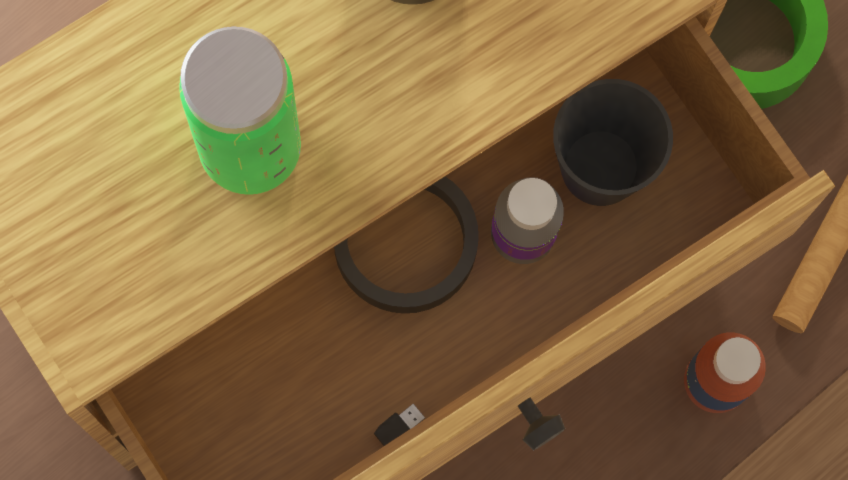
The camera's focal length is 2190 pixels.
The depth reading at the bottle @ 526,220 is 4.4 feet.
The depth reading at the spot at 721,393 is 4.9 feet.
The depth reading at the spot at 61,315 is 4.2 feet.
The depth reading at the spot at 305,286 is 4.7 feet.
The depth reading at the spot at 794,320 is 5.1 feet.
